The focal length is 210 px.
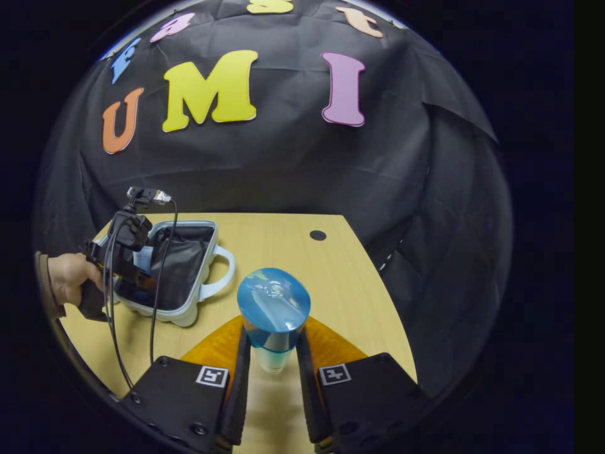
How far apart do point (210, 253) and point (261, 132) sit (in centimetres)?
47.9

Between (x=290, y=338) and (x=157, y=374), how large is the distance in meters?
0.07

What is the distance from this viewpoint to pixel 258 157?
678mm

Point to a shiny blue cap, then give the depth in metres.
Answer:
(273, 306), 0.084 metres

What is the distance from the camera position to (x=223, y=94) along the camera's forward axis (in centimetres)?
53.1

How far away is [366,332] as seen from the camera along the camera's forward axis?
1.237ft

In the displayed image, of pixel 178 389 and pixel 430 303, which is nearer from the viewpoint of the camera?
pixel 178 389

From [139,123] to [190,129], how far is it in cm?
24.8

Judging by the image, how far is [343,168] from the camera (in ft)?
2.46

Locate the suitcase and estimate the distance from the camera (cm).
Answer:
(195, 300), 35.1 cm

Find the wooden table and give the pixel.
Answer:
[271,246]

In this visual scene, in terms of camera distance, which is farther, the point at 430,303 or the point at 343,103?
the point at 430,303

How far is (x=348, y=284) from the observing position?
1.653 ft

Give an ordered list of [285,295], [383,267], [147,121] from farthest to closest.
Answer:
[383,267] → [147,121] → [285,295]

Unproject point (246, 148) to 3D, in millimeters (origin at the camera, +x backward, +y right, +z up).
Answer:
(-652, -180, 313)

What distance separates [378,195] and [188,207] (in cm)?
78.7

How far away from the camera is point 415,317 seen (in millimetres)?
901

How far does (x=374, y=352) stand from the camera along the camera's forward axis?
13.03 inches

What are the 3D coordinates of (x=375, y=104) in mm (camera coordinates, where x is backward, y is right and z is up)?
(-616, 299, 525)

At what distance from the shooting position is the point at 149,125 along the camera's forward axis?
21.00 inches

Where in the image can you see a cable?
(111, 334)
